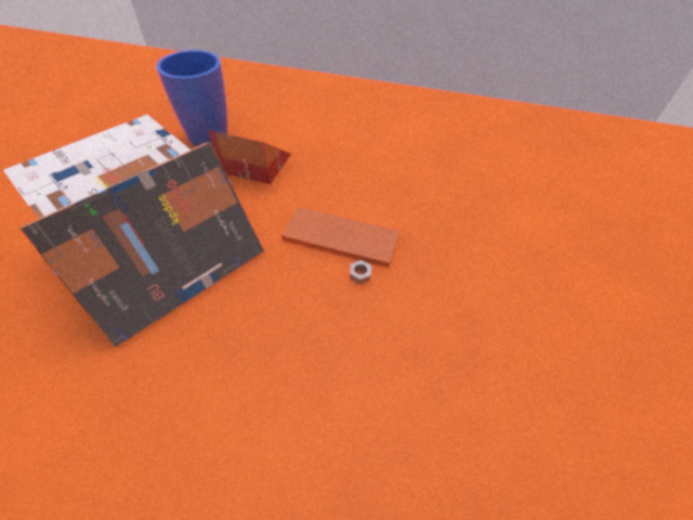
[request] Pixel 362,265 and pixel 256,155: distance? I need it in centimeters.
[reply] 11.6 centimeters
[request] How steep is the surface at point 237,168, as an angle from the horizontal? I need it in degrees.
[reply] 90°
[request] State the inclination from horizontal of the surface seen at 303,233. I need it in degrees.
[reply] 0°
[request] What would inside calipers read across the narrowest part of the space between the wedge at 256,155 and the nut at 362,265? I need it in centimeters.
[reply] 10.3 centimeters
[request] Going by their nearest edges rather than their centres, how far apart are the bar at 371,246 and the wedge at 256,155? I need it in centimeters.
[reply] 3.8 centimeters
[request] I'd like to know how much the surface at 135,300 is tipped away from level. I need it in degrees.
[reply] 60°
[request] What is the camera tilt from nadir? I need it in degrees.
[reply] 40°
